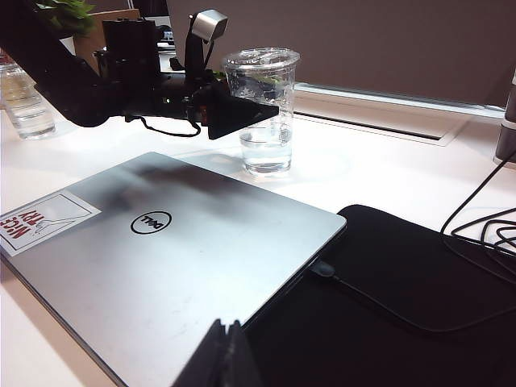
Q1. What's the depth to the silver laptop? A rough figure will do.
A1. About 32cm.

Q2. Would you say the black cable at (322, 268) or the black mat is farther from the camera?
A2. The black cable.

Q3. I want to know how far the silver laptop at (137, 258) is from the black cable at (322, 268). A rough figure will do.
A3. About 16cm.

